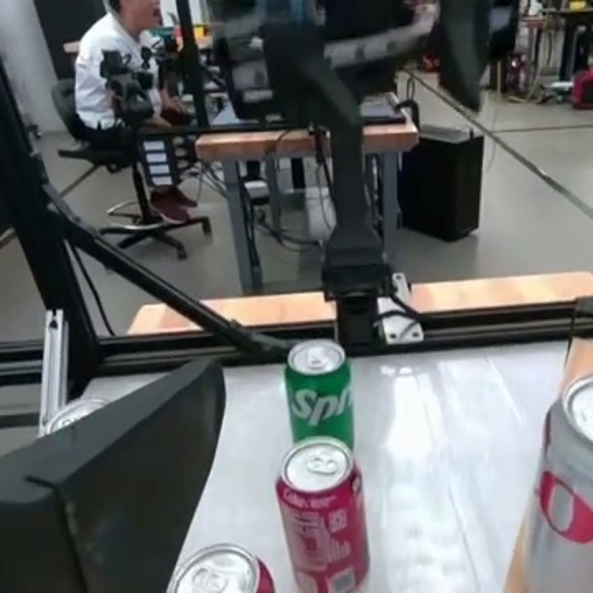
Compared with the red Coca-Cola can at pixel (223, 569), which side edge of the frame is the edge can at pixel (317, 361) closer to, left or right?
right
If a horizontal line swept up the image from its bottom edge, which would it touch first, the red Coca-Cola can at pixel (223, 569) or the edge can at pixel (317, 361)?
the red Coca-Cola can
Which wording, farther from or closer to, turns 'the red Coca-Cola can at pixel (223, 569) is ___ the lens than the edge can at pixel (317, 361)' into a correct statement?
closer to
If something is placed just left of the red Coca-Cola can at pixel (223, 569) in the picture, is it on the side of the red Coca-Cola can at pixel (223, 569) that faces the edge can at pixel (317, 361)?
no
